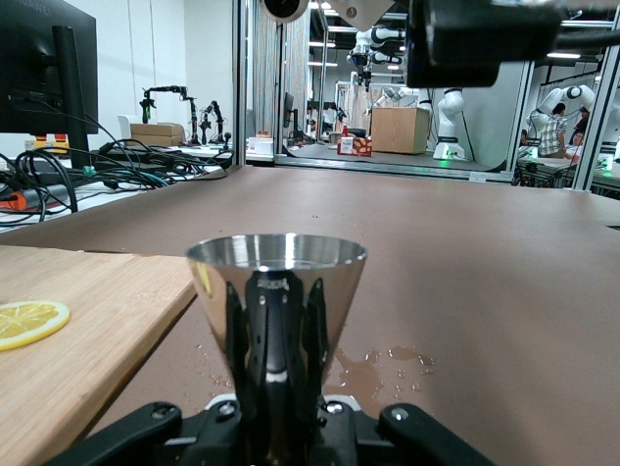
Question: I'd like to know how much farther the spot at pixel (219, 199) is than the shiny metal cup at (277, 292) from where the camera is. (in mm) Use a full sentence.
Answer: The extra depth of the spot at pixel (219, 199) over the shiny metal cup at (277, 292) is 670 millimeters.

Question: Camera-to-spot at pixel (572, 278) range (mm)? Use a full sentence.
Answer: The spot at pixel (572, 278) lies at roughly 428 millimeters from the camera.

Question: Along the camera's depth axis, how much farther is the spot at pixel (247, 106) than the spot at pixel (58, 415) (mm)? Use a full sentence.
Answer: The additional distance from the camera to the spot at pixel (247, 106), beyond the spot at pixel (58, 415), is 1142 millimeters.

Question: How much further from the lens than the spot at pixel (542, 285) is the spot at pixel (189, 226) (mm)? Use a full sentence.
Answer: The extra depth of the spot at pixel (189, 226) over the spot at pixel (542, 285) is 150 millimeters.

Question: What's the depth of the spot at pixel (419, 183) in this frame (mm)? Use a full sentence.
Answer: Measured from the camera, the spot at pixel (419, 183) is 1186 millimeters away.

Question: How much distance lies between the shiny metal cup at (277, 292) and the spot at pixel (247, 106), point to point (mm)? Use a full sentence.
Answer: The distance from the shiny metal cup at (277, 292) to the spot at pixel (247, 106) is 1324 millimeters.

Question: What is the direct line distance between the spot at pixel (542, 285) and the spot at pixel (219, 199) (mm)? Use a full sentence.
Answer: The straight-line distance between the spot at pixel (542, 285) and the spot at pixel (219, 199) is 565 millimeters.

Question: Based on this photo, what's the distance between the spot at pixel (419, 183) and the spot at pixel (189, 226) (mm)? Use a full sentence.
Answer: Between the spot at pixel (419, 183) and the spot at pixel (189, 226), the distance is 833 millimeters.

